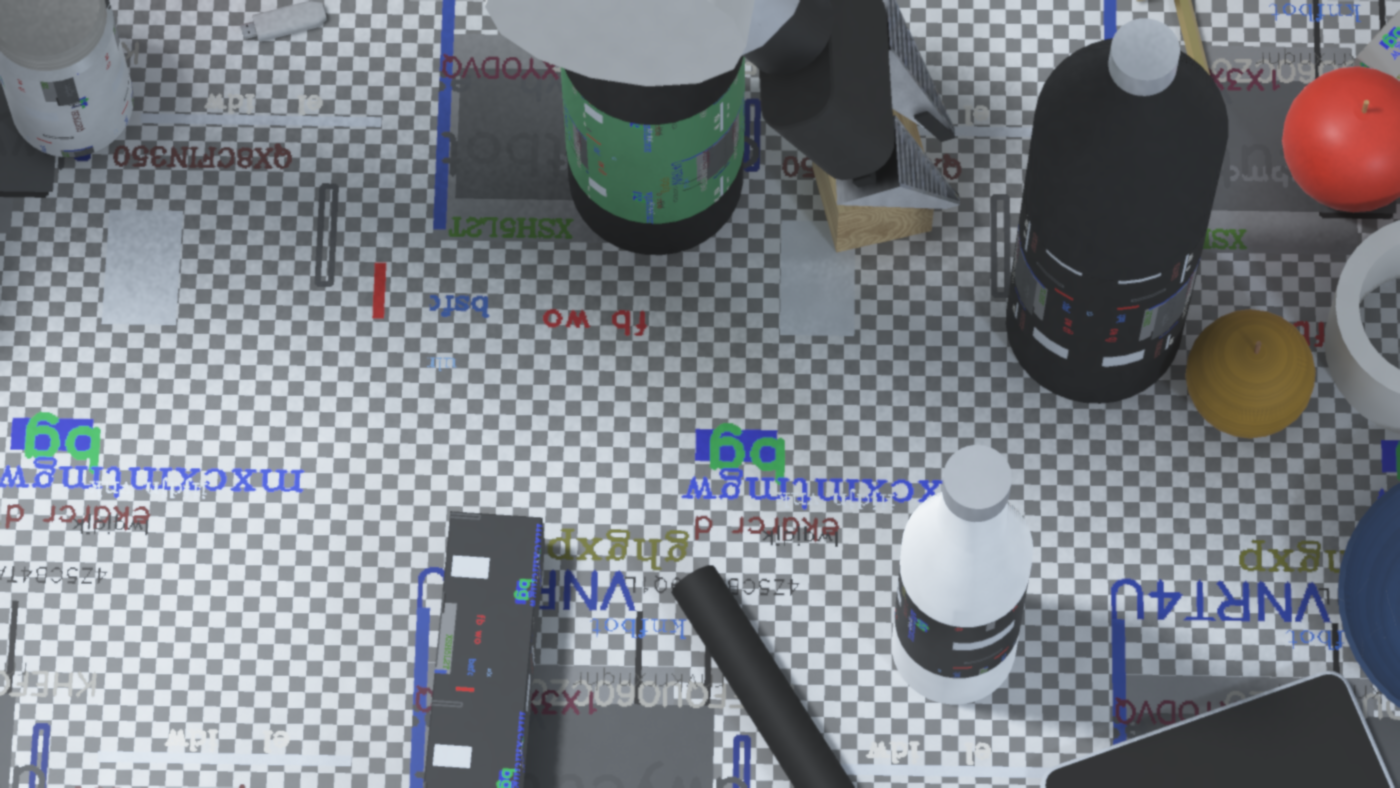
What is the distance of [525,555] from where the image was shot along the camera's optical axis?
2.336 meters

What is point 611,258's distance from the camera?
2434 mm

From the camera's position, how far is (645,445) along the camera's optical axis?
2.397 m

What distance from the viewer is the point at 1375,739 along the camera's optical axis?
2341 mm

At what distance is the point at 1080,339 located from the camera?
233.2 cm

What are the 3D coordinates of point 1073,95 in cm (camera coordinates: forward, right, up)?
(217.7, 16.7, 13.3)

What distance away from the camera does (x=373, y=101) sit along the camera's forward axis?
97.10 inches

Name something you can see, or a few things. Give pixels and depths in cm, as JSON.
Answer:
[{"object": "plug", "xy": [284, 21], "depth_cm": 247.5}]

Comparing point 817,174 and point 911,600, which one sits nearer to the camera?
point 911,600

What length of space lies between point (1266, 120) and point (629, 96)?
37.4 cm

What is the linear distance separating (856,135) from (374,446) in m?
0.469

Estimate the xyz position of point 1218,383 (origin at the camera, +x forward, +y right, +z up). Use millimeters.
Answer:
(2355, 250, 5)

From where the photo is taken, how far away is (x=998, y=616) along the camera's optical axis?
2239mm

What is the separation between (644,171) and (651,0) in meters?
0.482

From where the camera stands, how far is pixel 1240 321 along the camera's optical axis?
2.363 metres

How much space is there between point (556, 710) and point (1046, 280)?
31.4 centimetres

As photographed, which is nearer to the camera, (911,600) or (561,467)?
(911,600)
